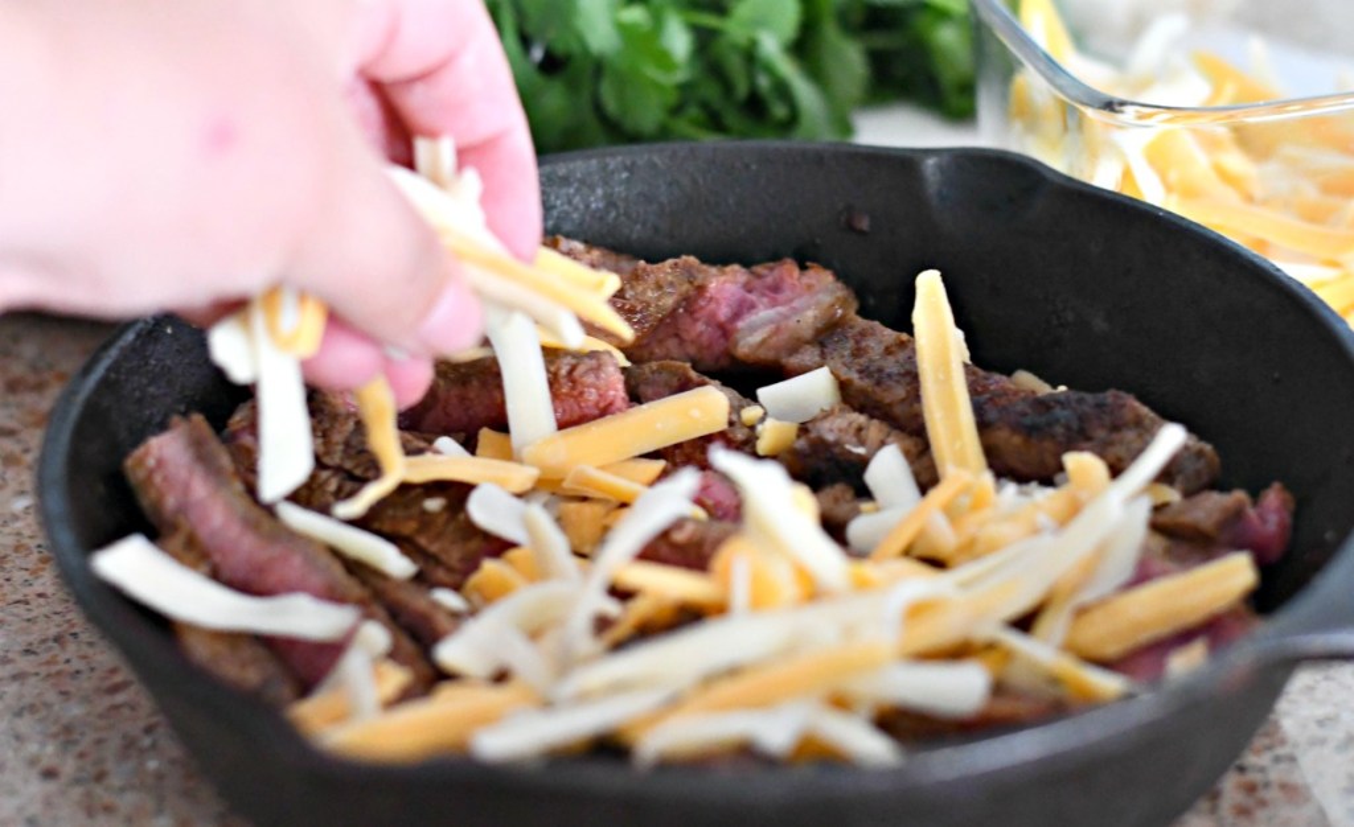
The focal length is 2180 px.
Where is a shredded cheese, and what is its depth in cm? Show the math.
Position in the image: (214, 597)
Edge pixels: (90, 562), (349, 632)
Size in pixels = √((349 − 90)² + (632 − 562)²) = 268 px
True size ≈ 4.4 cm
Distance from the camera = focal length × true size / size in pixels = 2180 × 4.4 / 268 = 35.8 cm
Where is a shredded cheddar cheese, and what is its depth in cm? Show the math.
Position in the image: (630, 433)
Edge pixels: (526, 463), (727, 403)
Size in pixels = √((727 − 526)² + (463 − 403)²) = 210 px
True size ≈ 3.9 cm
Distance from the camera = focal length × true size / size in pixels = 2180 × 3.9 / 210 = 40.5 cm
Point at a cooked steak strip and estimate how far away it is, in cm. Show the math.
Position in the image: (873, 362)
Edge pixels: (575, 254), (1215, 476)
Size in pixels = √((1215 − 575)² + (476 − 254)²) = 677 px
True size ≈ 13.9 cm
Distance from the camera = focal length × true size / size in pixels = 2180 × 13.9 / 677 = 44.8 cm
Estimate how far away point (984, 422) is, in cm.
41.2
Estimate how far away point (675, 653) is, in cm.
32.5
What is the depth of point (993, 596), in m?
0.341
